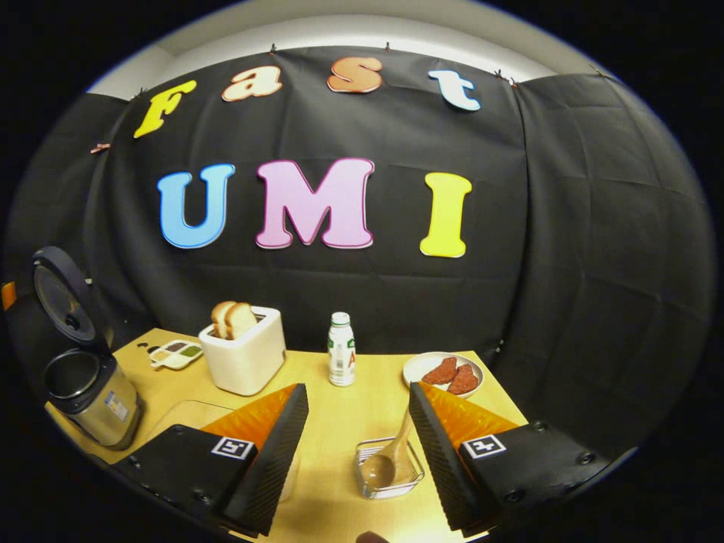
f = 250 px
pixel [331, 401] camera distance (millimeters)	468
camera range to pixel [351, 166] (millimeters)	695
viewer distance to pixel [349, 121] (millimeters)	667
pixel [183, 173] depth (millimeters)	612
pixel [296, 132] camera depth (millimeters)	655
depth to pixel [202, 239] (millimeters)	673
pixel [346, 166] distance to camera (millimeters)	694
